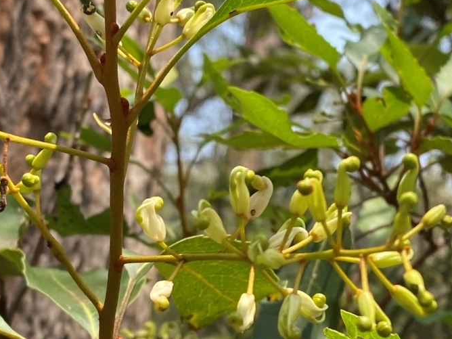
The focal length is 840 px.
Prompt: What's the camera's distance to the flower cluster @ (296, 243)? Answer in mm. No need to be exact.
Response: 191

